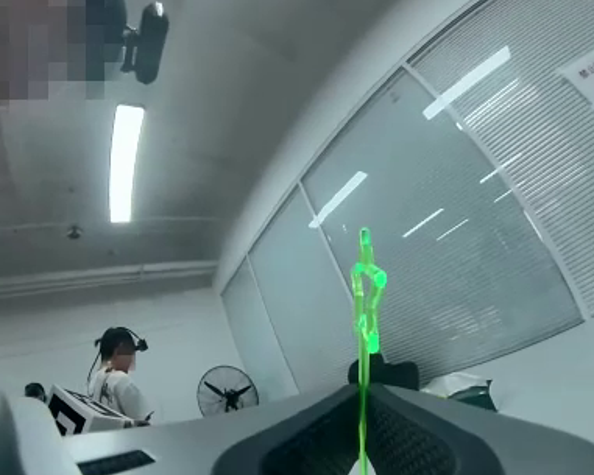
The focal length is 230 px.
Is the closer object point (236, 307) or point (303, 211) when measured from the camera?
point (303, 211)

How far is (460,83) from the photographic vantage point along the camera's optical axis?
0.90 metres

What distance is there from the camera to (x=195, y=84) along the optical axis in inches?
81.94

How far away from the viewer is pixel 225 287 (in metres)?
3.09

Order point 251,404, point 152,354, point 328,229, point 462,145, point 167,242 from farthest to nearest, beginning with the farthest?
point 167,242 → point 152,354 → point 251,404 → point 328,229 → point 462,145

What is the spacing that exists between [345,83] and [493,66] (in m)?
0.97

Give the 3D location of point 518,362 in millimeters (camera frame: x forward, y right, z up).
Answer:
(545, 805, -462)

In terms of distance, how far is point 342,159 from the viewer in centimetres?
152.7

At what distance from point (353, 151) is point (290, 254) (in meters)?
0.93

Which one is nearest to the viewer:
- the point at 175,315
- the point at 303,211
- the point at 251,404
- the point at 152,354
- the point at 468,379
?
the point at 468,379

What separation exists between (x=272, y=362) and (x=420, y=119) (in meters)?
2.39

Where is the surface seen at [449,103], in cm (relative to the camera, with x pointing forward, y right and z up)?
(95.0, 71.3, 70.8)

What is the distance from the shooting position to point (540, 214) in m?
0.62

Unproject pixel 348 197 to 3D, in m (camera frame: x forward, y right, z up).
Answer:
(1.465, 0.316, 0.261)

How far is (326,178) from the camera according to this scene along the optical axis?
163.7 centimetres

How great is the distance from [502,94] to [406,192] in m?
0.69

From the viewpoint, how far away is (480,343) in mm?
778

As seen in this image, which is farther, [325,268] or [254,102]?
[254,102]

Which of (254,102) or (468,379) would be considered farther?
(254,102)

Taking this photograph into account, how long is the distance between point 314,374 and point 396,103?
2.00 meters

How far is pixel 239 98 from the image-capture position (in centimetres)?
232.4

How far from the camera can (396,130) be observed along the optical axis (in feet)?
3.94

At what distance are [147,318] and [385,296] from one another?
3.02 m
